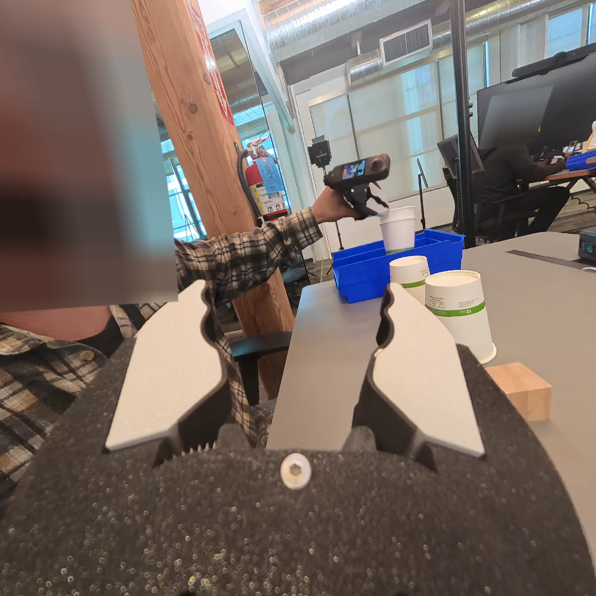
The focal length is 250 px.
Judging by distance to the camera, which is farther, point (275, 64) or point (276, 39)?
point (275, 64)

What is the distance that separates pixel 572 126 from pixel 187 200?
584.2cm

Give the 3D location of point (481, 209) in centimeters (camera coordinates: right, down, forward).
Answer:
(156.7, -75.7, 213.5)

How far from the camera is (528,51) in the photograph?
12.347 ft

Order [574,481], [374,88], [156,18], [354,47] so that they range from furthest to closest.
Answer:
[374,88]
[354,47]
[156,18]
[574,481]

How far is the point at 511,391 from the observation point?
0.760 ft

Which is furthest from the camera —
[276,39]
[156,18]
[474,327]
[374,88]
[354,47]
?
[374,88]

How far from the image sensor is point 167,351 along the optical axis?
80 millimetres

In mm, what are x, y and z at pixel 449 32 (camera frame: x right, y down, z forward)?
(2122, -3705, 3493)

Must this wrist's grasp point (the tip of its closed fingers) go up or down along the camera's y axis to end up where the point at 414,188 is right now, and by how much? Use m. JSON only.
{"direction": "up", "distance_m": 2.143}

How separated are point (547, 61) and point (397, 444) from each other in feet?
16.689

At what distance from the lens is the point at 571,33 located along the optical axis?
3.882 m

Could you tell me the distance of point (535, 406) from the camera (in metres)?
0.233

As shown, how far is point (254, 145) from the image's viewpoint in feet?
2.720

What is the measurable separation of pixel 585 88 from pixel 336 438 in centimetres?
535.9

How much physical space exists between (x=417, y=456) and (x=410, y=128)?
5.876m

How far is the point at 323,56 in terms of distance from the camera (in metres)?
3.863

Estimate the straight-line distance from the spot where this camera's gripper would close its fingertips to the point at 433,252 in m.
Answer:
0.524

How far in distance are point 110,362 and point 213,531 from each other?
0.193 ft

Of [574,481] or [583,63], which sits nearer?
[574,481]

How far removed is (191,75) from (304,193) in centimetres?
435.1

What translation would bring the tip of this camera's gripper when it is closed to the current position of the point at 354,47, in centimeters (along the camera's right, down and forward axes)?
(85.4, -376.9, 362.5)

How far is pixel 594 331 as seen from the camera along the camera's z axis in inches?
12.85

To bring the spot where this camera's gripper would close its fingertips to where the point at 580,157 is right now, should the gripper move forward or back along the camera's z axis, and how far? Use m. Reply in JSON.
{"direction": "forward", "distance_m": 1.660}

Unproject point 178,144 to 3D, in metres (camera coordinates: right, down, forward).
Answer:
(-0.378, -0.487, 0.792)

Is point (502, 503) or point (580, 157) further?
point (580, 157)

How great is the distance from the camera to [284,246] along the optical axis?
61.6 cm
